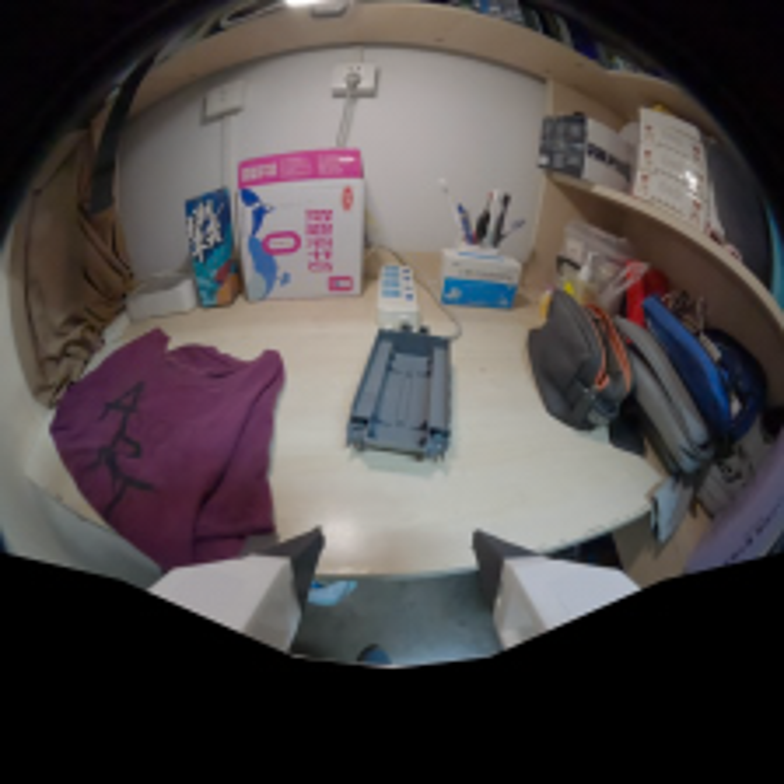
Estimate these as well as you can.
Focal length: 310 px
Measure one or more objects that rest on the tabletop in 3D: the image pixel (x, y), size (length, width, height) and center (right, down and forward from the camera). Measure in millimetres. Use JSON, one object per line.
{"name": "gray plastic tray", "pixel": [404, 393], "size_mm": [168, 94, 37], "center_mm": [14, 0, 335]}

